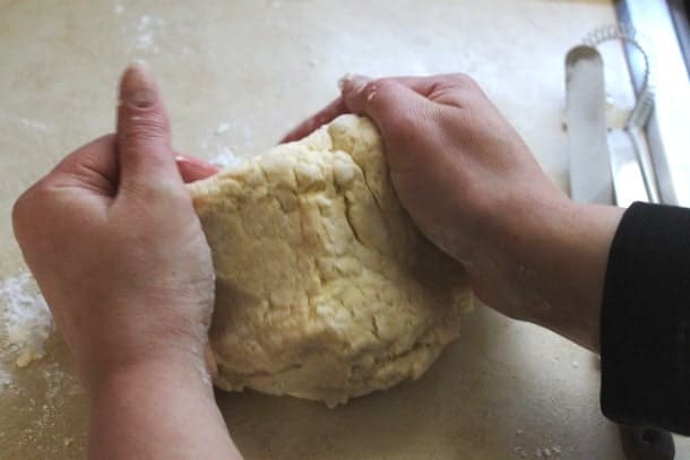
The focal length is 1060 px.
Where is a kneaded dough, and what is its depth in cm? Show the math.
Position in the image: (324, 271)
Edge pixels: (269, 152), (376, 389)
Apparent size = sqrt((376 - 269)**2 + (389 - 152)**2) = 260 px
True size ~ 11.5 cm
Distance from the camera = focal length * true size / apparent size = 1060 * 11.5 / 260 = 46.9 cm
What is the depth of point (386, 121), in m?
0.474
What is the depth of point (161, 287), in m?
0.440
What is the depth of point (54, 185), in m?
0.459
